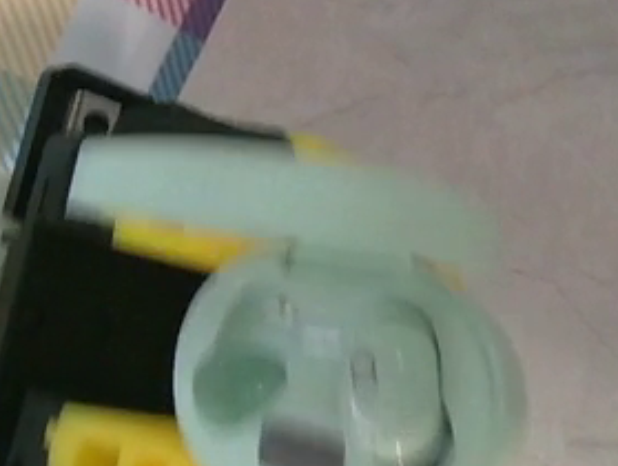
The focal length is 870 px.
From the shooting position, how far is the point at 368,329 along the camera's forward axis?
0.117 m

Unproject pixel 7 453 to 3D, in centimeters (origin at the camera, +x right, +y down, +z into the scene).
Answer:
(-5.5, 4.1, 16.5)

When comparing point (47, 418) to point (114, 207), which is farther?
point (47, 418)

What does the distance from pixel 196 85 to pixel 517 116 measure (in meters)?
0.290

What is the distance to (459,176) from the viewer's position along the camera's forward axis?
20.16 inches

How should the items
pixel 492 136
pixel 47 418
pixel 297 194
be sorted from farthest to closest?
pixel 492 136, pixel 47 418, pixel 297 194

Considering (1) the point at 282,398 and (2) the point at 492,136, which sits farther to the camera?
(2) the point at 492,136

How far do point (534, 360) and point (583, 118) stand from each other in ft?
0.440

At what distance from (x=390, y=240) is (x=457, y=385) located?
22 mm

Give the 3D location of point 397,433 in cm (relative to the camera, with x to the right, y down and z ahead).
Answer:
(1.2, 2.7, 11.5)

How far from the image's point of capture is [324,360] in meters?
0.123

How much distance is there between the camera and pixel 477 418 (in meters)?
0.112

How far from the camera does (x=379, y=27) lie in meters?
0.583

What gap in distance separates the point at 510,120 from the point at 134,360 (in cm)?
36.9

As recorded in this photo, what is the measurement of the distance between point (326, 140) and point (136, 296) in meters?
0.427

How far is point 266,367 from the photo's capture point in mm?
131

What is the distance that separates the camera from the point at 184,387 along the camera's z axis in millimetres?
141

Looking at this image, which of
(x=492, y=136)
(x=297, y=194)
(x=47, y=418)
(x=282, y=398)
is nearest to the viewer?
(x=297, y=194)

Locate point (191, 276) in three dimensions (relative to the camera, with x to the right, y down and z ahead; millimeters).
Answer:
(-23, 9, 175)

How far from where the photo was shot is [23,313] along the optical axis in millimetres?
162

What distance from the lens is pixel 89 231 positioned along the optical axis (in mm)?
166
